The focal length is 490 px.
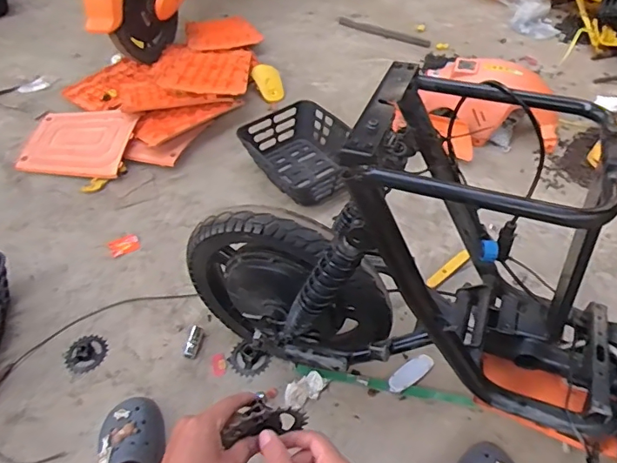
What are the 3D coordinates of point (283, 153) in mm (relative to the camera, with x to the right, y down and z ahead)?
(-76, -233, 1460)

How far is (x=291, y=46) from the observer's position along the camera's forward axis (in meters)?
1.948

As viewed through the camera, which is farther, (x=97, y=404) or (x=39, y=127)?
(x=39, y=127)

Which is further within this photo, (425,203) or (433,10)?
(433,10)

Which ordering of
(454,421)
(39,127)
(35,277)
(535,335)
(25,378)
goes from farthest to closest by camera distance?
1. (39,127)
2. (35,277)
3. (25,378)
4. (454,421)
5. (535,335)

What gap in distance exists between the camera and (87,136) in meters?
1.470

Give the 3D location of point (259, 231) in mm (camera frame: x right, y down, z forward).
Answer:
(-76, -1, 756)

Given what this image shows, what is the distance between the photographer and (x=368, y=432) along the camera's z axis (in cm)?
92.6

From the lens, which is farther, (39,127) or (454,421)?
(39,127)

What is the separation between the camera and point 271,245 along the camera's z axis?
78.6cm

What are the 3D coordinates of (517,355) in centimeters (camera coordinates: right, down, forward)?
(29.5, 17.5, 68.6)

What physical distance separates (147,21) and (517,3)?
1460 millimetres

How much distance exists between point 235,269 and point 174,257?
42.0 cm

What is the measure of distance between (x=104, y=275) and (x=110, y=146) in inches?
17.34

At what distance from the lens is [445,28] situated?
1.890 m

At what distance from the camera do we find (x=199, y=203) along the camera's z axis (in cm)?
138.0

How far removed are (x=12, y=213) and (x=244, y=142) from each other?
67.4 cm

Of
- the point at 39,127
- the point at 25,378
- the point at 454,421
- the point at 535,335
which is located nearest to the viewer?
the point at 535,335

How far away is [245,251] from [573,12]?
70.17 inches

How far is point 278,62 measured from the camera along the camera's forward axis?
190.1 centimetres

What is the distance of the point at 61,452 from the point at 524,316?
0.859 meters

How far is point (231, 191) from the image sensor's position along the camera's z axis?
139.5cm

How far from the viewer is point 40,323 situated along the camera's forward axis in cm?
111.0
